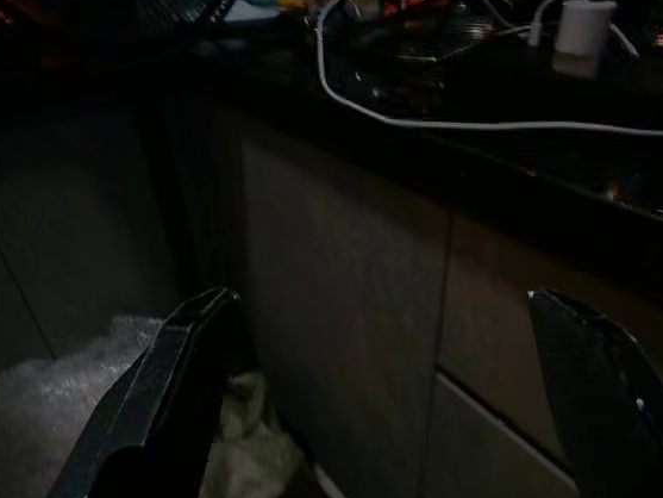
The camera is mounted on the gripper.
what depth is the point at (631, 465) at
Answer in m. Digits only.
0.069
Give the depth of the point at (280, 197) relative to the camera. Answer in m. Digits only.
0.669
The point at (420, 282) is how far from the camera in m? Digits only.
0.456
